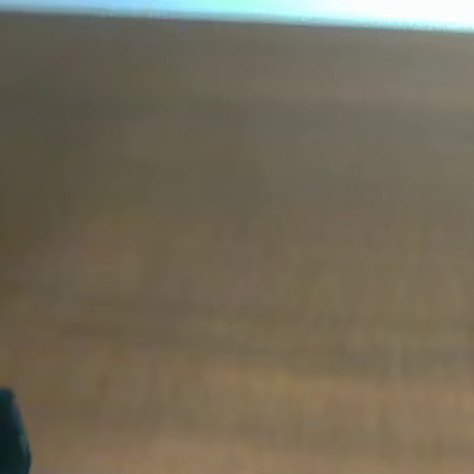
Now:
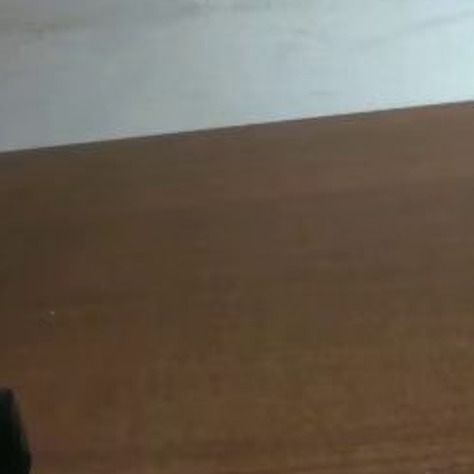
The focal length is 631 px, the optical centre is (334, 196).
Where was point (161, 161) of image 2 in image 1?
[197, 47]
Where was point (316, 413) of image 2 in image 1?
[321, 296]
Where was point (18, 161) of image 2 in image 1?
[61, 24]
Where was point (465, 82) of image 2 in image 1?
out of view
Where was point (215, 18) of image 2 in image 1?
out of view
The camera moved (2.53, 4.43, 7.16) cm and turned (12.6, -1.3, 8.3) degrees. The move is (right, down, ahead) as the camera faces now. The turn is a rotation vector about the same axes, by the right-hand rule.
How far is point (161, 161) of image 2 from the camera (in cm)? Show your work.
Match in image 1: (197, 47)
Lens distortion: small
Without the rotation = (197, 47) rotated by (-12.6, 1.3, -8.3) degrees = (205, 208)
Shift in y = 208 - 161 = 47 px
Pixels from centre = 208 - 196 = 12 px
Depth = (focal length · move down - pixels from centre · move ahead) / shift = (631 · 4.43 - 12 · 7.16) / 47 = (2795.33 - 85.92) / 47 = 2709.41 / 47 = 57.6 cm
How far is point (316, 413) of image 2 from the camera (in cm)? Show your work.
Match in image 1: (321, 296)
Lens distortion: small
Without the rotation = (321, 296) rotated by (-12.6, 1.3, -8.3) degrees = (361, 445)
Shift in x = 361 - 316 = 45 px
Pixels from centre = 361 - 334 = 27 px
Depth = (focal length · move right - pixels from centre · move ahead) / shift = (631 · 2.53 - 27 · 7.16) / 45 = (1596.43 - 193.32) / 45 = 1403.11 / 45 = 31.2 cm
